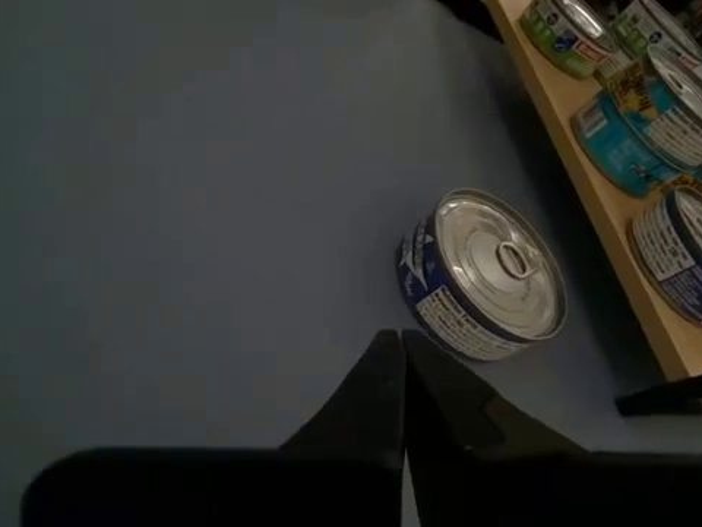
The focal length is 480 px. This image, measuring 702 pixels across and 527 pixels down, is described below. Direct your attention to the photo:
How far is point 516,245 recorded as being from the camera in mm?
250

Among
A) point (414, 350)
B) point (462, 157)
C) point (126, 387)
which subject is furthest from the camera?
point (462, 157)

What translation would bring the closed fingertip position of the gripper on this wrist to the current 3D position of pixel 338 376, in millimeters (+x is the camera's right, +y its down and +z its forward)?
(-15, 26, 82)

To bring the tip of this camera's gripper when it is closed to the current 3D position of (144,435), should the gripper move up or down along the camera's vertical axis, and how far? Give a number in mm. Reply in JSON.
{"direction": "down", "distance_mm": 34}

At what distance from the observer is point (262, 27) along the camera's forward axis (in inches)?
11.41

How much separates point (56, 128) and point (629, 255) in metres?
0.31

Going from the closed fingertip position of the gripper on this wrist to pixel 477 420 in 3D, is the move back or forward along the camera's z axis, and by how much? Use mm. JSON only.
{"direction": "back", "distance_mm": 45}

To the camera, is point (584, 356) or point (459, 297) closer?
point (459, 297)

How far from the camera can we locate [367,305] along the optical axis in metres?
0.22

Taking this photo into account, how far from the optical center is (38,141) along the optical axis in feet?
0.58

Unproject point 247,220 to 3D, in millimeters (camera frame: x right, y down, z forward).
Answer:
(-45, -19, 209)

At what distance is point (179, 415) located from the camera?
153 mm

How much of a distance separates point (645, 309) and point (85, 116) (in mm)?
303

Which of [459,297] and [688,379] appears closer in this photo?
[459,297]

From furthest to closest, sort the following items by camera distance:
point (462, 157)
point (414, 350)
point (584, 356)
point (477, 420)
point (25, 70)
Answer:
point (462, 157)
point (584, 356)
point (25, 70)
point (414, 350)
point (477, 420)

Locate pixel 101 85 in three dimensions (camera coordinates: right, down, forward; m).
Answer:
(-0.108, -0.077, 0.205)

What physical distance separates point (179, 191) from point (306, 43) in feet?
0.53

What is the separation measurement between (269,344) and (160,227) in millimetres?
62

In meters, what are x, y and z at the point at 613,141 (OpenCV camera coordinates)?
(0.175, -0.081, 0.316)

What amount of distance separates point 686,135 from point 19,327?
35.9 cm

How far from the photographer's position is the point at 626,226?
0.31 meters

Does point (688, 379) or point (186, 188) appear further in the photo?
point (688, 379)

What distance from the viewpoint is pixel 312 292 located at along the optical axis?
206 millimetres

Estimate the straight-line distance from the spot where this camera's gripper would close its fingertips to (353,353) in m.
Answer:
0.09

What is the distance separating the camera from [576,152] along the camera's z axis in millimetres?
328

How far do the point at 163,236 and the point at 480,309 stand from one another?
0.14m

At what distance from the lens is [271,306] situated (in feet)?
0.63
